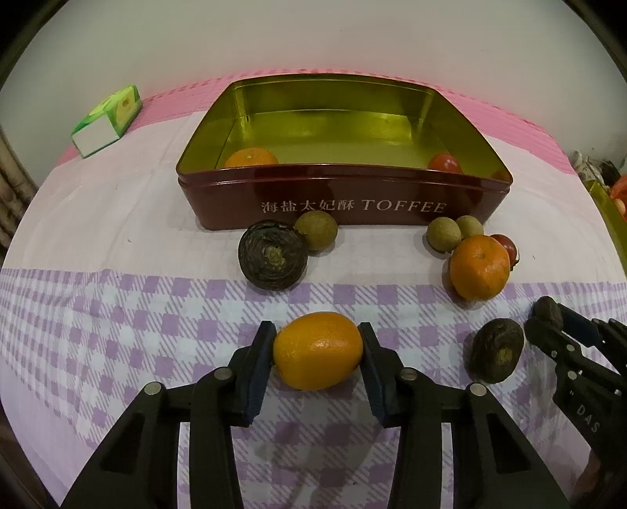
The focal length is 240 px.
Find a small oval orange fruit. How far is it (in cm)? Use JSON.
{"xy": [318, 351], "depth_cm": 9.3}
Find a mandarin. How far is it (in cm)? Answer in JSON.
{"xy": [251, 159], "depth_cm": 14.8}
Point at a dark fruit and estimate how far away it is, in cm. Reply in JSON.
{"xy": [272, 255], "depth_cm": 12.5}
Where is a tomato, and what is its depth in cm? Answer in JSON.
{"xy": [445, 163], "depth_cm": 16.0}
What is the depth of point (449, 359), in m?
0.12
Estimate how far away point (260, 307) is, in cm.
13.3
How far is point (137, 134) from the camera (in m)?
0.25
